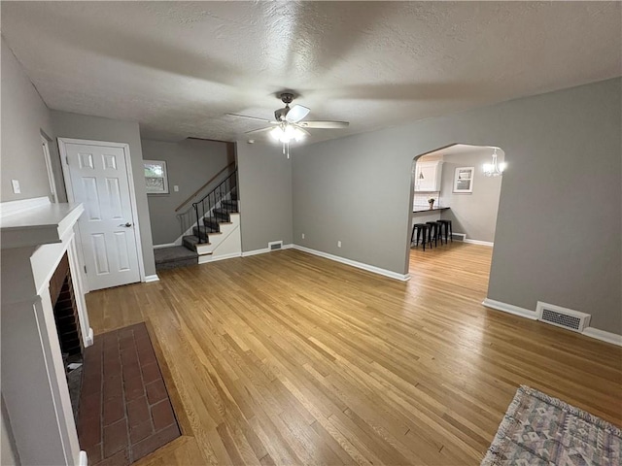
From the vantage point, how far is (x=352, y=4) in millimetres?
1396

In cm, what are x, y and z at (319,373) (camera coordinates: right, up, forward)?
(7, -120, 215)

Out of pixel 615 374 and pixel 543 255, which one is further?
pixel 543 255

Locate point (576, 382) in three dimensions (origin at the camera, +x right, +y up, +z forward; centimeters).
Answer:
(214, -121, 202)

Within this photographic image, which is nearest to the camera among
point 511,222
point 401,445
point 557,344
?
point 401,445

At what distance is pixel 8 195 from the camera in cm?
157

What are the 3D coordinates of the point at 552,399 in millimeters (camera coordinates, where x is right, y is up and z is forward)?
(1781, -1229, 1852)

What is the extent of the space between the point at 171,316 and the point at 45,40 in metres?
2.73

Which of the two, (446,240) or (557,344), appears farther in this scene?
(446,240)

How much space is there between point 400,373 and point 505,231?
2.25 m

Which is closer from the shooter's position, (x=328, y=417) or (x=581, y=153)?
(x=328, y=417)

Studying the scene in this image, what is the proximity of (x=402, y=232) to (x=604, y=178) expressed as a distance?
2.24 m

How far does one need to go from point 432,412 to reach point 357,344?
88cm

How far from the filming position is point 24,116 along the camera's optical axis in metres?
2.12

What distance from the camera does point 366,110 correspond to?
3.22m

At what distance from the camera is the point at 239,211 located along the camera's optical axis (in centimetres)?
560

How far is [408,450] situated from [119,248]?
450 cm

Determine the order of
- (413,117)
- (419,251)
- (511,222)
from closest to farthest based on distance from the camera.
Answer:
(511,222), (413,117), (419,251)

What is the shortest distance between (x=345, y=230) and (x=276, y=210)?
76.0 inches

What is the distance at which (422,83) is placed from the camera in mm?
2396

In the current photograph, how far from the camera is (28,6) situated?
4.62 feet

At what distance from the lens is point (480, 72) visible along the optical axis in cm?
218

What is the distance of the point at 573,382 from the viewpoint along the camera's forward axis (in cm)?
203
